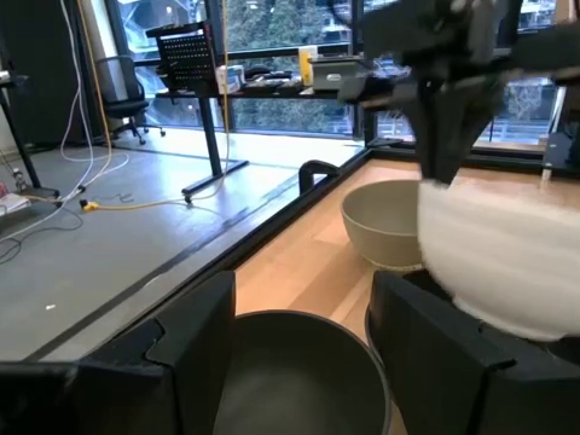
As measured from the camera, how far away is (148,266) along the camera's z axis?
2080 millimetres

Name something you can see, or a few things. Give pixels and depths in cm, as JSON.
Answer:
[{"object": "black bowl", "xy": [291, 364], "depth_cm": 30.3}]

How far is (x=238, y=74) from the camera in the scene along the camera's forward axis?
2397 mm

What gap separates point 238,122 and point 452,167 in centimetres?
407.2

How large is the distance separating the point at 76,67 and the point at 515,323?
434.7 centimetres

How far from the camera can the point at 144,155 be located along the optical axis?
153.81 inches

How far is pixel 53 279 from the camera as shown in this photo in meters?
2.015

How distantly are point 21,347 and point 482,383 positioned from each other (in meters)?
1.987

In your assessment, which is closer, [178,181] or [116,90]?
[178,181]

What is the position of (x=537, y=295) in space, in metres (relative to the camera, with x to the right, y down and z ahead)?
(0.135, 0.043, 0.219)

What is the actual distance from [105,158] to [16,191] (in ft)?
3.253

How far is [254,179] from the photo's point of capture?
10.258 feet

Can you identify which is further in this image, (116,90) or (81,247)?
(116,90)

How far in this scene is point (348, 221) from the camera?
435 millimetres

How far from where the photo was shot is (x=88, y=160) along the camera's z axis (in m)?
3.909

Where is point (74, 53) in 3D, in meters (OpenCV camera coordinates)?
(-2.057, -1.561, 3.610)

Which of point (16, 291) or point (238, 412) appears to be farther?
point (16, 291)

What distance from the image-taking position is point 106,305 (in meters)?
1.774
